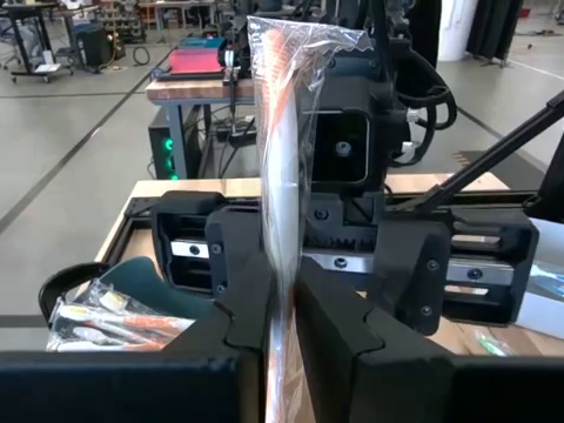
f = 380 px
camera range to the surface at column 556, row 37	6197 mm
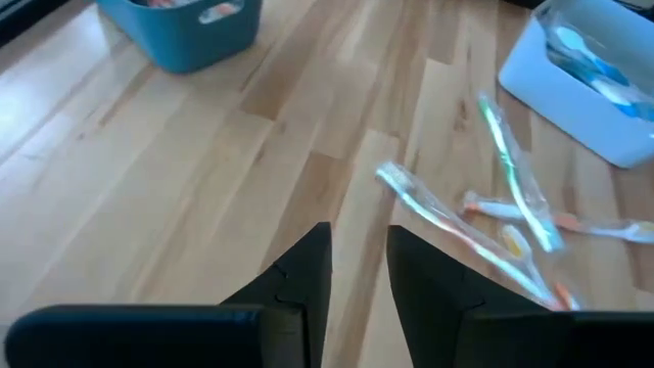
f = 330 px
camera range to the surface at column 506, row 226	293 mm
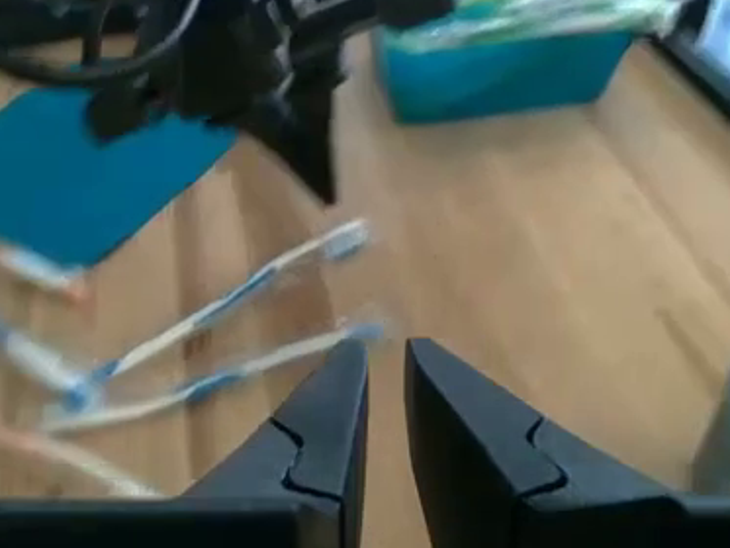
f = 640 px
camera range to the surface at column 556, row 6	450 mm
